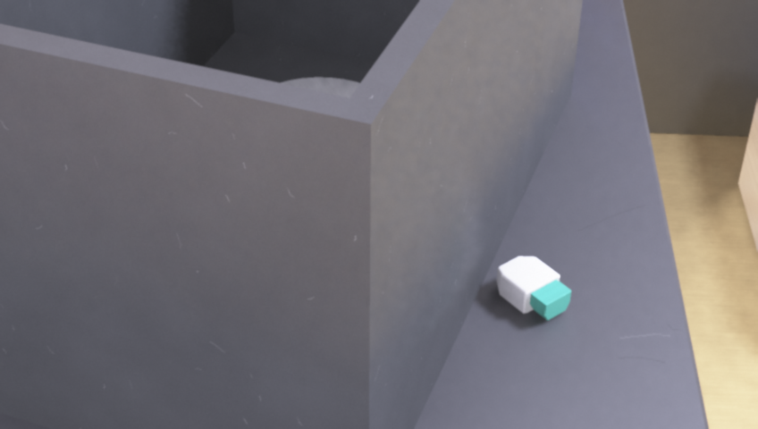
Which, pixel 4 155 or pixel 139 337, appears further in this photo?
pixel 139 337

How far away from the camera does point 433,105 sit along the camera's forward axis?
405mm

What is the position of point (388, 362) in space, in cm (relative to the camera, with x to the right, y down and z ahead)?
(0.3, 4.9, 42.4)

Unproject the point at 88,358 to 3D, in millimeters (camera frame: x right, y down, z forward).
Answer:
(-102, 51, 451)

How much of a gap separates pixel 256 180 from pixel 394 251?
53 millimetres

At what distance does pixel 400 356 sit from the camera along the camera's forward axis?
0.44m

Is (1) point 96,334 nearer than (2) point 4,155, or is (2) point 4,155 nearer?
(2) point 4,155

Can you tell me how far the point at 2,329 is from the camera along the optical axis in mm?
459

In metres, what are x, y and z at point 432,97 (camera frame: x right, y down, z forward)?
(0.017, -0.036, 0.400)

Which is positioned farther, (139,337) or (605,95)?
(605,95)

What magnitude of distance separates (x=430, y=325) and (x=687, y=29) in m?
1.70

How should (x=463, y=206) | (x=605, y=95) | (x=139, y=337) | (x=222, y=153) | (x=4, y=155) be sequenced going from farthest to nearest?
(x=605, y=95)
(x=463, y=206)
(x=139, y=337)
(x=4, y=155)
(x=222, y=153)

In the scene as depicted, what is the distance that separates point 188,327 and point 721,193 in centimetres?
175.5

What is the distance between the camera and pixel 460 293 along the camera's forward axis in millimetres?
513

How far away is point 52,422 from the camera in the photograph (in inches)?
18.96

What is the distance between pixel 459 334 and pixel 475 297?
0.03 meters

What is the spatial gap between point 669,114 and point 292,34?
156.5 centimetres

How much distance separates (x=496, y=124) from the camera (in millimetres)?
505

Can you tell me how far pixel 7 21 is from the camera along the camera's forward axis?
50.5cm

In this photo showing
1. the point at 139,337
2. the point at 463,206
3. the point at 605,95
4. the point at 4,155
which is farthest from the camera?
the point at 605,95

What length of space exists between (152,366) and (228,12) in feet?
1.00

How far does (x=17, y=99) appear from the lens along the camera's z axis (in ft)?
1.27

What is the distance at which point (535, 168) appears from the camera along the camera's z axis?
0.62 meters
